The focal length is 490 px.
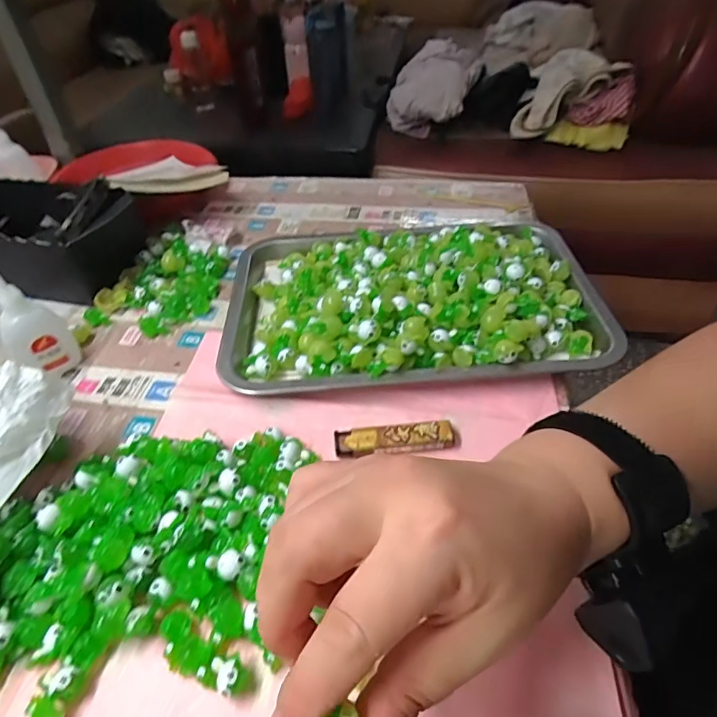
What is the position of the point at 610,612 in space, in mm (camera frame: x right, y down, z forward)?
(113, 114, 222)

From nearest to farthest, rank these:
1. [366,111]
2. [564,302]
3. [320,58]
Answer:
[564,302], [320,58], [366,111]

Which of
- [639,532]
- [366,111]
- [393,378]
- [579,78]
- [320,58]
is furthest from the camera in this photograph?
[366,111]

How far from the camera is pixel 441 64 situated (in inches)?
37.82

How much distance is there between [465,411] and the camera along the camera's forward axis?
1.172 feet

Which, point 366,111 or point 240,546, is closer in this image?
point 240,546

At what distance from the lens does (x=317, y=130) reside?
44.76 inches

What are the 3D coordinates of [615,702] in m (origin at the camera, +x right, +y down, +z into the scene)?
(0.119, 0.160, 0.229)

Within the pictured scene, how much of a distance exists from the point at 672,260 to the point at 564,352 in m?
0.92

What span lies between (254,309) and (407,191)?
256 mm

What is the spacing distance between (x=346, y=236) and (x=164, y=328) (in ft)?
0.64

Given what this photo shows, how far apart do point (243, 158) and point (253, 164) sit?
2.6 cm

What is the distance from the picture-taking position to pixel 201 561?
266 mm

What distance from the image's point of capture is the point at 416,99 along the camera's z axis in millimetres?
973

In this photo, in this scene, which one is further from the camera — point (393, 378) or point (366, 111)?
point (366, 111)

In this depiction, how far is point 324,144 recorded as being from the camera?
43.46 inches

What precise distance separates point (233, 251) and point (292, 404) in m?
0.22

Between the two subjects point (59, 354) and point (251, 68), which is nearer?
point (59, 354)

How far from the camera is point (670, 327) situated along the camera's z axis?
48.25 inches

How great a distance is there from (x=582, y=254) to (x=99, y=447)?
1067 millimetres

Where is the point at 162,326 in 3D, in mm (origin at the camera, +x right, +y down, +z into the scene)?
(-172, -28, 433)

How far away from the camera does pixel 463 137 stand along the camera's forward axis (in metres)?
1.05

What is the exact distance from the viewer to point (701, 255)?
1081 mm
